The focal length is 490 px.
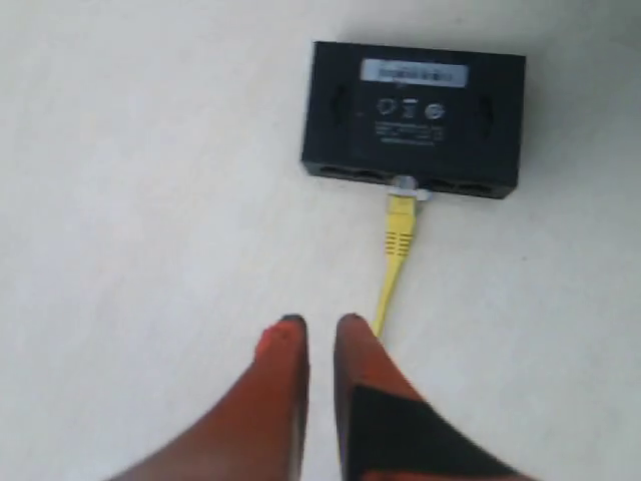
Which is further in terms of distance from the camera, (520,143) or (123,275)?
(123,275)

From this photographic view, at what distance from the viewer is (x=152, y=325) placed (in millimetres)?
216

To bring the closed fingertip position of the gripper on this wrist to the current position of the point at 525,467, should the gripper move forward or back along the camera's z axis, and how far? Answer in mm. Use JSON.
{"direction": "back", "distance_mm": 57}

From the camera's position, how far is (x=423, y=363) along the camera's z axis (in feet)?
0.303

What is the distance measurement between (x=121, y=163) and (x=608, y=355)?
8.77 inches

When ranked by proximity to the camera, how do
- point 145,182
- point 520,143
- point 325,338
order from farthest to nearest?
point 145,182
point 325,338
point 520,143

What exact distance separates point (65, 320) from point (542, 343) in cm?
20.3

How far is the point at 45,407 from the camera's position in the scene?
0.216m

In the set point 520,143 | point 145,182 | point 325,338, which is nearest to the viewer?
point 520,143

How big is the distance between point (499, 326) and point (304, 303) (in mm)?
80

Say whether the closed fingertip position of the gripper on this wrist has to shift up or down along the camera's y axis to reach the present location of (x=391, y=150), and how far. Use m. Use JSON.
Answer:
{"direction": "up", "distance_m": 0.058}

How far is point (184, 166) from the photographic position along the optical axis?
22.6 cm

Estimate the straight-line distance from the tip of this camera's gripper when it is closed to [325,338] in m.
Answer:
0.088

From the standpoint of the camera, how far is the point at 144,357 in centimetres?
21.4

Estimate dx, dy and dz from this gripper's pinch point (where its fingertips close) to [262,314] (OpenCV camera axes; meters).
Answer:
(-0.026, 0.009, 0.091)

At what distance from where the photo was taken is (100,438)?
6.5 cm

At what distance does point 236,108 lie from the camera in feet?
0.748

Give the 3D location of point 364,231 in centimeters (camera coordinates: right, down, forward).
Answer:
(1.9, 0.6, 21.1)

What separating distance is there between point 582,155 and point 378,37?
101 mm

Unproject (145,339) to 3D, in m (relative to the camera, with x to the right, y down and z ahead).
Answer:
(-0.075, 0.052, 0.215)

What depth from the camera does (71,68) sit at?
243 millimetres

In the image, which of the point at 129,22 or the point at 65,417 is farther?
the point at 129,22

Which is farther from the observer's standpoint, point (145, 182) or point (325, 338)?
point (145, 182)

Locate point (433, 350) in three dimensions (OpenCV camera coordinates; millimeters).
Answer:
(46, 54, 201)

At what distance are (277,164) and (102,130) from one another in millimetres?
87

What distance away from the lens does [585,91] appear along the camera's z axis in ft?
0.690

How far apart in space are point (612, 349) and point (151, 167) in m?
0.209
